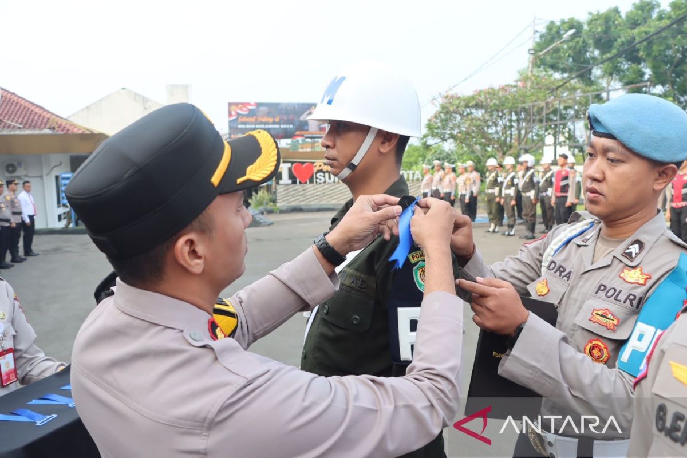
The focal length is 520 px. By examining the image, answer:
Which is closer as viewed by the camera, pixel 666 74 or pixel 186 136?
pixel 186 136

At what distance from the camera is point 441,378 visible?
3.57ft

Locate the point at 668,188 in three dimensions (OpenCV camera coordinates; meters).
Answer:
(6.94, -0.87, 11.05)

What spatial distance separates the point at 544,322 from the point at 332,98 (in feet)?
3.65

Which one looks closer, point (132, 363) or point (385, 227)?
point (132, 363)

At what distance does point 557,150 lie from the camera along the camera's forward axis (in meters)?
19.5

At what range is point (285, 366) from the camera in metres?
1.05

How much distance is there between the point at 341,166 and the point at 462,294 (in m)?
0.71

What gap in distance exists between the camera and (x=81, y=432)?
1.54 metres

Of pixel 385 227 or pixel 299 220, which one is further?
pixel 299 220

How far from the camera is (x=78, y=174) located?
1.03 m

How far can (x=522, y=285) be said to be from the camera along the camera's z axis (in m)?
1.99

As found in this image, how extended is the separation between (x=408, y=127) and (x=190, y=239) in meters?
1.11

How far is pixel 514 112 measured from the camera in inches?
946

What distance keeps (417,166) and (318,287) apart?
28.3 meters

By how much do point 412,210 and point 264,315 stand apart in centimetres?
57

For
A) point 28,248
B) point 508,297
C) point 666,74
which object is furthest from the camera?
point 666,74

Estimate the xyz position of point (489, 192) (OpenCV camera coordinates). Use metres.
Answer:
(4.23, -1.05, 14.98)

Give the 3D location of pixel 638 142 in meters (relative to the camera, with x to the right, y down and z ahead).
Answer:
(0.85, -0.25, 1.49)

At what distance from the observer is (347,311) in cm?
166

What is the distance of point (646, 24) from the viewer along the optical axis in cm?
2836

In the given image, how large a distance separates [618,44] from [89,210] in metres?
34.9

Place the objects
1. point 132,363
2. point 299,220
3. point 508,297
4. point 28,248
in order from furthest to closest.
point 299,220
point 28,248
point 508,297
point 132,363
